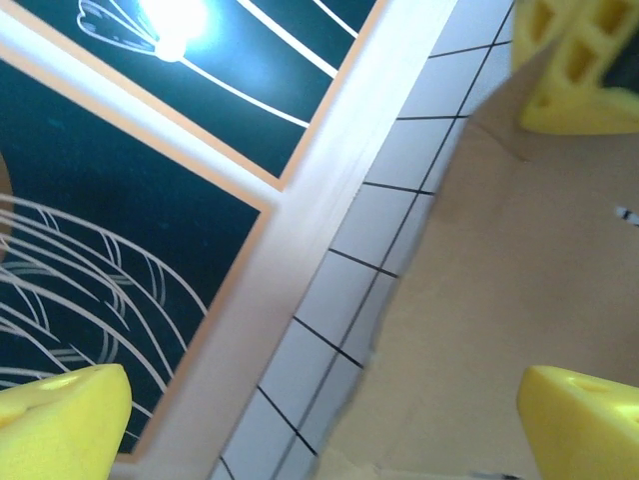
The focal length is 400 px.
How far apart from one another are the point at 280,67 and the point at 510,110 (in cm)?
35.7

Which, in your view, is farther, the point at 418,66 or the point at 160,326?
the point at 418,66

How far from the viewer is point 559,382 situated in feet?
0.262

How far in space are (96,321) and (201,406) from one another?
16.5 centimetres

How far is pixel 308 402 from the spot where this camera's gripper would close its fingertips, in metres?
0.371

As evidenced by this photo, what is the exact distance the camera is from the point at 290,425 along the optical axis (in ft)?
1.449

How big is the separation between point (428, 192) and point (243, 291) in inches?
9.53

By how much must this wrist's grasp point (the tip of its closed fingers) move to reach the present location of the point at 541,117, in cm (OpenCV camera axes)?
(6.6, -7.1, 2.4)

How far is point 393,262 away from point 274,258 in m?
0.144

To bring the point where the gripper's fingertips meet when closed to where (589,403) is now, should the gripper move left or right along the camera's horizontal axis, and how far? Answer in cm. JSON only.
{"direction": "right", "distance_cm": 4.8}

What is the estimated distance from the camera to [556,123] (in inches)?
4.62

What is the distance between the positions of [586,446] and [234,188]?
40.0 centimetres

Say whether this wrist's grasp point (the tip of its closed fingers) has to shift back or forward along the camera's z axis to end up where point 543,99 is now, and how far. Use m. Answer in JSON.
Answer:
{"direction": "forward", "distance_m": 0.021}

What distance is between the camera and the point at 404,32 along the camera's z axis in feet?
1.682

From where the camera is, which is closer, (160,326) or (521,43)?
(521,43)

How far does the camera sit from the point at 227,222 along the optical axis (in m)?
0.438

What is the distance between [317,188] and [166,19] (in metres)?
0.236

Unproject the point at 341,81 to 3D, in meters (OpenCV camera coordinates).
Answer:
(0.030, -0.195, 0.479)

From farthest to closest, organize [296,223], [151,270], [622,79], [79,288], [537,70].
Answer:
[296,223] > [151,270] > [79,288] > [537,70] > [622,79]

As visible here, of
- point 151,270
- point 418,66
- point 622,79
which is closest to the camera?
point 622,79

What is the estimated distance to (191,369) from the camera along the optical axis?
454 millimetres

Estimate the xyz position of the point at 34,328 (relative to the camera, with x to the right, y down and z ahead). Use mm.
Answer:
(-260, 79, 359)

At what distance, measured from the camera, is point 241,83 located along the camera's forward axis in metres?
0.412

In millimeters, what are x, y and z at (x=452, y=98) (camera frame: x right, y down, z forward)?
(163, -173, 475)

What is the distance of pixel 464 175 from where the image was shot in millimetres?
135

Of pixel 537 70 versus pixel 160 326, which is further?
pixel 160 326

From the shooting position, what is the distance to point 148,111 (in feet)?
1.216
